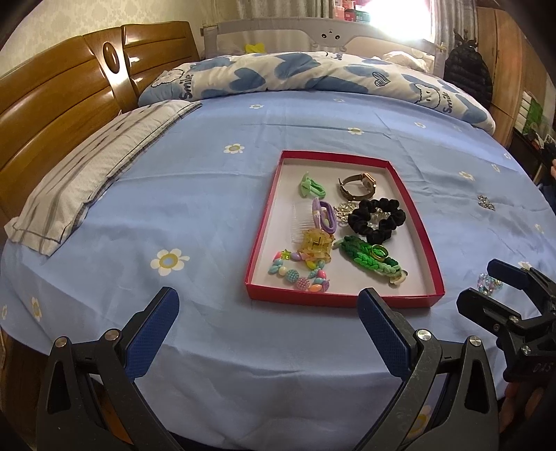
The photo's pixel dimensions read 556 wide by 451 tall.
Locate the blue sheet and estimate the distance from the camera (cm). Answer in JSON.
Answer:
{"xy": [208, 194], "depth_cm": 33.8}

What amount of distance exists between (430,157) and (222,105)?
0.706 m

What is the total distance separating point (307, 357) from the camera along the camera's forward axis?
16.1 cm

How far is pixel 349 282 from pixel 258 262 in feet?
0.340

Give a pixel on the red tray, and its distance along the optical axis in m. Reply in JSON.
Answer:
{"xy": [422, 243], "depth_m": 0.223}

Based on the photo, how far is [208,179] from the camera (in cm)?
37.0

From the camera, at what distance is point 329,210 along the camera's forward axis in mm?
262

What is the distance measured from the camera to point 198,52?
1216 millimetres

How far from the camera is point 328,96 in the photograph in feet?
2.353

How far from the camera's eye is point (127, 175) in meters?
0.418

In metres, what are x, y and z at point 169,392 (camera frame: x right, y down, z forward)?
(-0.091, 0.152, 0.140)

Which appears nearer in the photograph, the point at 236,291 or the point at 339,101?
the point at 236,291

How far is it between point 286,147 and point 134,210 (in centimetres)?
32.8

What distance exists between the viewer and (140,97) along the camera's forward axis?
0.704m

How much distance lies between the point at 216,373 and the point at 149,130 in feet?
2.137

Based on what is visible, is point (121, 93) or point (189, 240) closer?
point (189, 240)

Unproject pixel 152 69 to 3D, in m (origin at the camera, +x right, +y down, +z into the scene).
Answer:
(-0.663, -0.916, 0.841)

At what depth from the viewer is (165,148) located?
48.9 centimetres
